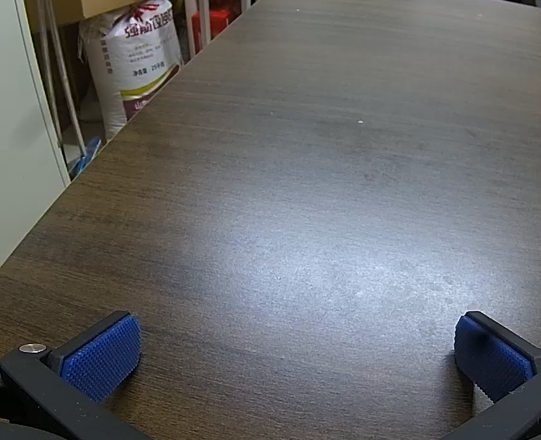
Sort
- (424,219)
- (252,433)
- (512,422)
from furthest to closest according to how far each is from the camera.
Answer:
(424,219)
(252,433)
(512,422)

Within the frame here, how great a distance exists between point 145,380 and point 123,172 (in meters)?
0.121

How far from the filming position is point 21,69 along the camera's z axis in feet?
3.221

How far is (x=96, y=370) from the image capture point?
117 mm

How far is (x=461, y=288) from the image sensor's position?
17.1 centimetres

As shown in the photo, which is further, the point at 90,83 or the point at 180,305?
the point at 90,83

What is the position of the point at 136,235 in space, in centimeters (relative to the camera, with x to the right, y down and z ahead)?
(-5.7, 0.7, 20.1)

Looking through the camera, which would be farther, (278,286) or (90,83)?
(90,83)

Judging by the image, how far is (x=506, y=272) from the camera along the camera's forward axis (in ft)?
0.575

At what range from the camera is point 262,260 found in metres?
0.188

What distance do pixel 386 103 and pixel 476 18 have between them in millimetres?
232

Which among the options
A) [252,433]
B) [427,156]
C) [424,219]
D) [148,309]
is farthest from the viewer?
[427,156]

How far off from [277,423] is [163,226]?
10.1 cm

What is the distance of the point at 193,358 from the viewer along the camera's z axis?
0.507 ft

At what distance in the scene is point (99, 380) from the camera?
11.8 cm

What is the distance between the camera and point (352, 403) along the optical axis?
0.139m

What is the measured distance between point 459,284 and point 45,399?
147mm

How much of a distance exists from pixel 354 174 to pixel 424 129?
0.062 m

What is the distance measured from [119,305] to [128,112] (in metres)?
1.471

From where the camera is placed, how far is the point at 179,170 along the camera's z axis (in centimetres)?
23.6

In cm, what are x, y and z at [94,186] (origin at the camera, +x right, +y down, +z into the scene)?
(-8.7, -1.6, 23.0)

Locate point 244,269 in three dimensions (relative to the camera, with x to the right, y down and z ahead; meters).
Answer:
(-0.010, 0.019, 0.184)

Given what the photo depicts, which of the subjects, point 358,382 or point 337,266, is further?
point 337,266
